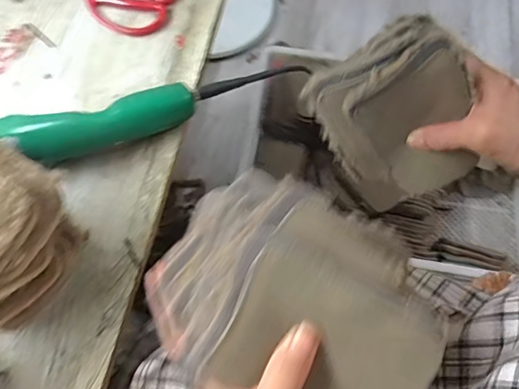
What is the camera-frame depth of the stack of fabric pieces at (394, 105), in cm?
39.7
